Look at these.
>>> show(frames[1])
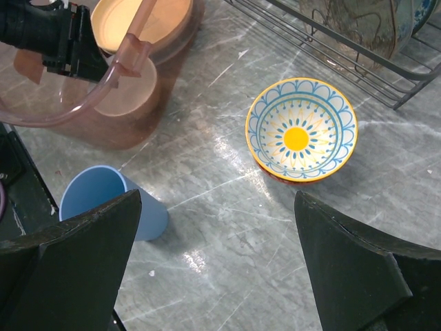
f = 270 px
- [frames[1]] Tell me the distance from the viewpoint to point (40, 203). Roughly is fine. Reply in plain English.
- From where the picture was taken, point (40, 203) is about 0.48 metres away.
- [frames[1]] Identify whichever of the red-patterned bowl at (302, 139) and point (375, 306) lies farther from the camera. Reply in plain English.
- In terms of distance to the camera, between the red-patterned bowl at (302, 139) and point (375, 306) the larger belongs to the red-patterned bowl at (302, 139).
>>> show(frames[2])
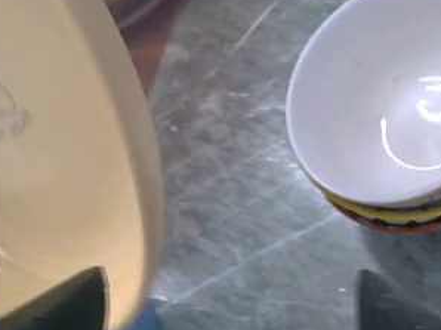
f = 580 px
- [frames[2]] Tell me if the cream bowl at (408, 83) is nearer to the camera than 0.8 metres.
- Yes.
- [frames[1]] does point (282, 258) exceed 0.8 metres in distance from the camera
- No.
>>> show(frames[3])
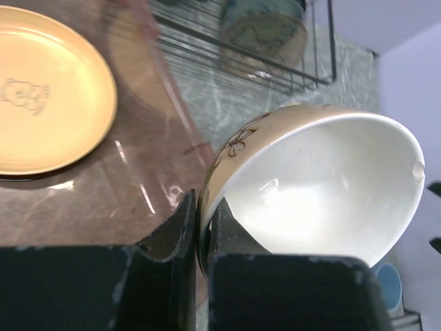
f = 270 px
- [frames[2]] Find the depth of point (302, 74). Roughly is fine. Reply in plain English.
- The estimated depth of point (302, 74) from the camera is 0.32 metres.
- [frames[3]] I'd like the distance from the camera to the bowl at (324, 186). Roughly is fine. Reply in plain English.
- The bowl at (324, 186) sits 0.17 metres from the camera.
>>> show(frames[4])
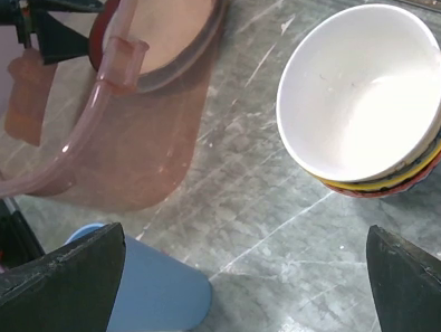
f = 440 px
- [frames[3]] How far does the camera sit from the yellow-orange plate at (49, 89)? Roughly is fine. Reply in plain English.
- As far as I can tell, the yellow-orange plate at (49, 89) is 0.33 metres from the camera.
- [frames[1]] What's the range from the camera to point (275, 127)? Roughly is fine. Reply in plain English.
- Point (275, 127) has a depth from the camera of 0.35 metres.
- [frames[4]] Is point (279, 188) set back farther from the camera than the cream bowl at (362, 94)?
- Yes.
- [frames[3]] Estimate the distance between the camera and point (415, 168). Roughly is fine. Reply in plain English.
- The z-distance from the camera to point (415, 168) is 0.13 metres.
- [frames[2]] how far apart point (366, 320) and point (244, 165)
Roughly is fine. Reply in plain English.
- distance from point (366, 320) to point (244, 165) is roughly 0.31 metres
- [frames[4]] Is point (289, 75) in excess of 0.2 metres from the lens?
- Yes.
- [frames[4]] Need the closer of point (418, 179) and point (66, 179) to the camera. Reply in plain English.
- Between point (418, 179) and point (66, 179), the lens is nearest to point (418, 179).
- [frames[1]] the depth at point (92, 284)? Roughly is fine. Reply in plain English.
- The depth at point (92, 284) is 0.10 metres.
